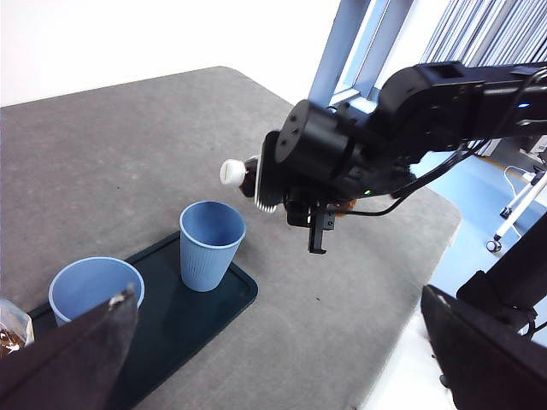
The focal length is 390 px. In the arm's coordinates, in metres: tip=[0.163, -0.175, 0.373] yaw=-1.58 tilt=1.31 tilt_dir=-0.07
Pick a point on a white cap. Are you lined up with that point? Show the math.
White cap: pixel (232, 172)
Where the gripper would land if it went straight down: below the image
Error right in the image ≈ -0.024 m
Error up in the image ≈ 0.300 m
Image right, in the arm's axes = (cos(yaw), sin(yaw)) = (cos(-1.58), sin(-1.58)) = (-0.009, -1.000)
Image up, in the arm's axes = (-sin(yaw), cos(yaw)) = (1.000, -0.009)
Move = error right · image right + error up · image up = -0.024 · (-0.009, -1.000) + 0.300 · (1.000, -0.009) = (0.300, 0.021) m
Target = tip + move = (0.163, -0.175) + (0.300, 0.021) = (0.463, -0.154) m
Length of the move = √(0.300² + 0.021²) = 0.301 m
Lined up (within 0.02 m)? 0.301 ≥ 0.02, so no
